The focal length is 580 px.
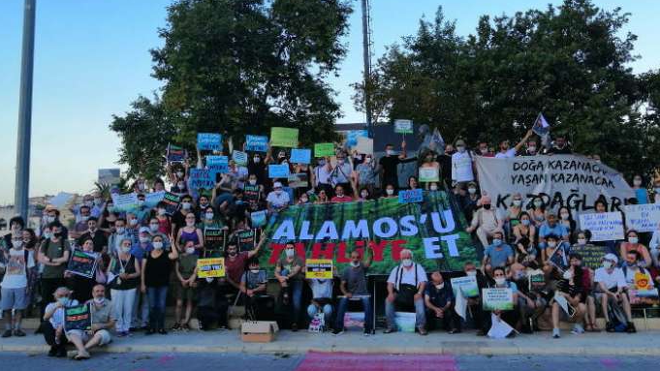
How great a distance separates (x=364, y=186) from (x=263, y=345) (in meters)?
6.02

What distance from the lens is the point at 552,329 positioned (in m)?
11.0

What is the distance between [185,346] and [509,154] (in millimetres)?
9783

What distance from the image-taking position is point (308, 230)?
13277mm

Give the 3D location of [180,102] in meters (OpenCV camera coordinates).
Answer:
(-5.70, -3.18, 21.97)

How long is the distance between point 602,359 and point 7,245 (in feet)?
37.6

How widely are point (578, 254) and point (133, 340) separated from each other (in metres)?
8.90

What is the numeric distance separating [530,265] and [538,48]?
14.1 meters

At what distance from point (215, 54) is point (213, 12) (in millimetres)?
1618

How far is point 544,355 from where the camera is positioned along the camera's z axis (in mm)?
9534

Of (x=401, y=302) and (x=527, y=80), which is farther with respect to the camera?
(x=527, y=80)

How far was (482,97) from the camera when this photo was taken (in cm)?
2393

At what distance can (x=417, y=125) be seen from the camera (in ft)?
80.0

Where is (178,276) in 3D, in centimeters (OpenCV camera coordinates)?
(-308, 185, 1175)

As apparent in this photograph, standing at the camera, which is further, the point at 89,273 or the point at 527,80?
the point at 527,80

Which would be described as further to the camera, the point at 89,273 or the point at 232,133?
the point at 232,133

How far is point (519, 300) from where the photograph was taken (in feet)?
36.0

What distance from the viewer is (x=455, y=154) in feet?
48.9

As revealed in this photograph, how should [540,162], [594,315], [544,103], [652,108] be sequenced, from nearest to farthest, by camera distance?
[594,315] → [540,162] → [544,103] → [652,108]

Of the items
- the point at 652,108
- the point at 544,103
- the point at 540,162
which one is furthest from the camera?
the point at 652,108

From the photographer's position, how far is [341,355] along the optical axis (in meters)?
9.63

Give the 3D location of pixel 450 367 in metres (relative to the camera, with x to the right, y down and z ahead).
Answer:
(1.80, 2.73, 8.65)

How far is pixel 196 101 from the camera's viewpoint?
21676 mm
